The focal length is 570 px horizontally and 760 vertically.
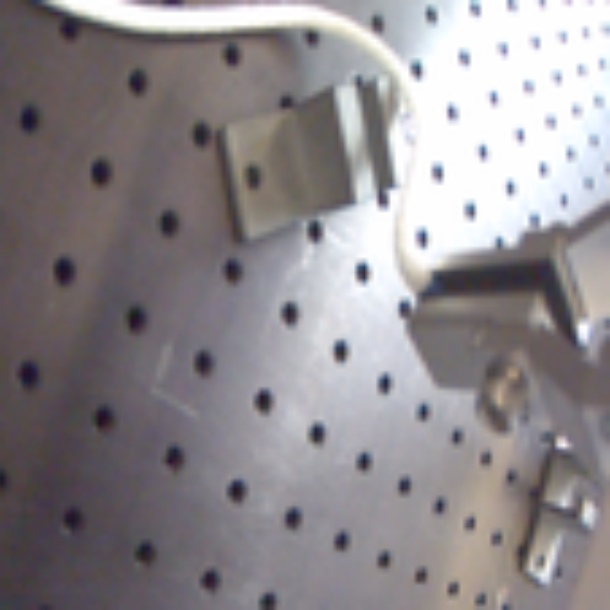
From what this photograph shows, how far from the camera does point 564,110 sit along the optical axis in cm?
30.3

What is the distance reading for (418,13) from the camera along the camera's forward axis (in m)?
0.231

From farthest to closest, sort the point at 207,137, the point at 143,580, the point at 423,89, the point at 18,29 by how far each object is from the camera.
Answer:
the point at 423,89 > the point at 207,137 > the point at 143,580 > the point at 18,29

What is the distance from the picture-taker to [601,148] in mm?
331

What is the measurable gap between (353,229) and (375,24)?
0.228 ft

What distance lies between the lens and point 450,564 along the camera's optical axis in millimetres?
243

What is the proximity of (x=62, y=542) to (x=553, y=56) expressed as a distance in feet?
1.004

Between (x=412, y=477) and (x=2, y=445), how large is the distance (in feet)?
0.517

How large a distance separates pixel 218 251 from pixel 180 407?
1.53 inches

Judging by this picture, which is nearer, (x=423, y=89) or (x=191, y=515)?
(x=191, y=515)

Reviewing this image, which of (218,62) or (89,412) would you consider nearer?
(89,412)

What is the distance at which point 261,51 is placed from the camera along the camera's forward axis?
7.35 inches

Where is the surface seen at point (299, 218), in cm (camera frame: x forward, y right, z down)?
(19.2, -0.2, -2.2)

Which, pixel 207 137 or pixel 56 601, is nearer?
pixel 56 601

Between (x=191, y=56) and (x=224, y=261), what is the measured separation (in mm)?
51

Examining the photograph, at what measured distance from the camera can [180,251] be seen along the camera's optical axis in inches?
6.73

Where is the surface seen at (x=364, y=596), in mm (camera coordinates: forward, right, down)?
(214, 23, 87)

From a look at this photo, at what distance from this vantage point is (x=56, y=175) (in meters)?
0.149

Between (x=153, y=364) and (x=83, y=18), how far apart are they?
0.081 m

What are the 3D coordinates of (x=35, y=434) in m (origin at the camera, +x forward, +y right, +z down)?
(0.145, -0.075, 0.027)

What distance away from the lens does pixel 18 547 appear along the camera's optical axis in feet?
0.463

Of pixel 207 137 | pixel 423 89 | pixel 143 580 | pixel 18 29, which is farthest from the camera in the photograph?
pixel 423 89

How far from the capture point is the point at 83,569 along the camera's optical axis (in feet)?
0.499
